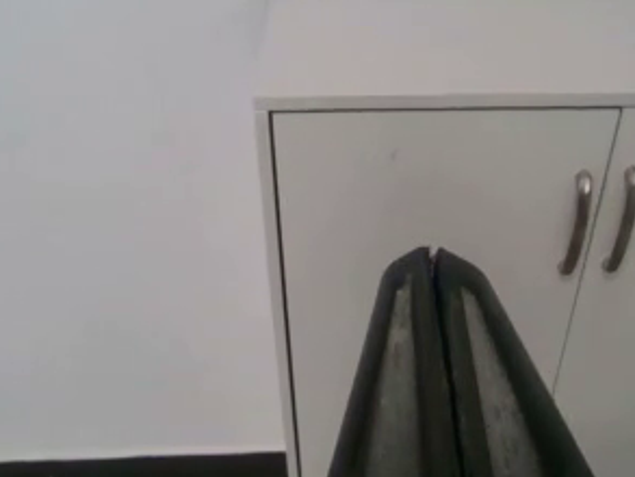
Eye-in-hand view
How far away does point (315, 185) sit from the point where this was shot?
Options: 28 cm | 52 cm
Answer: 52 cm
How far from point (224, 267) is point (623, 224)?
Options: 53 cm | 109 cm | 25 cm | 227 cm
Answer: 53 cm
Which is the more faraway one, point (11, 321) or point (115, 447)?
Options: point (11, 321) | point (115, 447)
Answer: point (115, 447)
Quick one: depth of point (224, 267)?
Options: 188 cm | 46 cm | 93 cm | 381 cm
Answer: 93 cm
How much more depth does point (584, 406) have than point (623, 224)?
Options: 13 cm | 6 cm | 1 cm | 3 cm
Answer: 13 cm
Give the 3D distance separating point (11, 321) and point (115, 447).
Options: 28 cm | 44 cm
Answer: 28 cm
